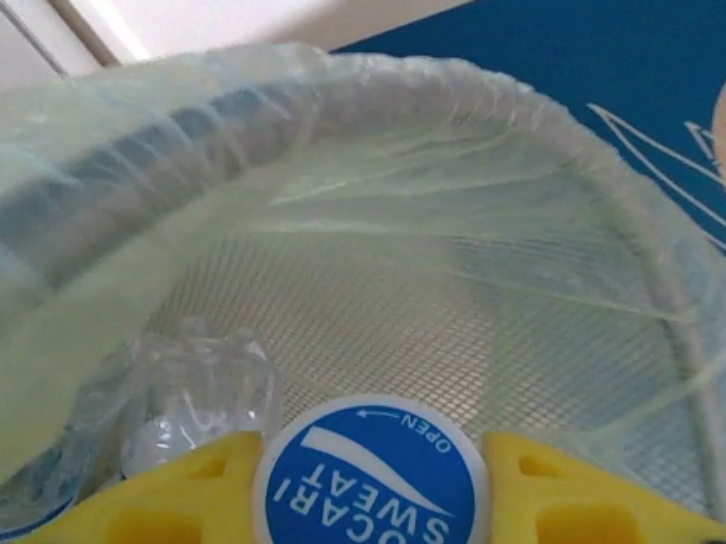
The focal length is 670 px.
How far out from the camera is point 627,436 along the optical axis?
199 millimetres

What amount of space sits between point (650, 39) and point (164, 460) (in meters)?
0.226

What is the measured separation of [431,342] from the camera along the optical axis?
8.47 inches

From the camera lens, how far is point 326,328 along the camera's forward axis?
0.737ft

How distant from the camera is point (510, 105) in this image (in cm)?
10.7

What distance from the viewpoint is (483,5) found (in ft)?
0.822

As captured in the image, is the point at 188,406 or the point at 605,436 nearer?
the point at 605,436

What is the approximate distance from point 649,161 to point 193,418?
206 mm

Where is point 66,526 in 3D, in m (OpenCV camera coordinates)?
(-0.030, 0.026, 0.070)

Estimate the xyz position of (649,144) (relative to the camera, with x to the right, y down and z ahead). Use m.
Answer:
(0.116, -0.052, 0.266)

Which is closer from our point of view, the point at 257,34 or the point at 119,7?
the point at 257,34

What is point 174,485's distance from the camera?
78 mm

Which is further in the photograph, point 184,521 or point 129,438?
point 129,438

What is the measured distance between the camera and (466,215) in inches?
5.78

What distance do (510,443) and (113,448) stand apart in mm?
185

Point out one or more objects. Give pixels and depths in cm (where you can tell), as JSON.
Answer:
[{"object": "crumpled clear bottle", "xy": [195, 397]}, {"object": "blue-and-white cap", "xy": [372, 507], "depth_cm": 7.4}]

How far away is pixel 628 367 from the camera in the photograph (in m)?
0.187
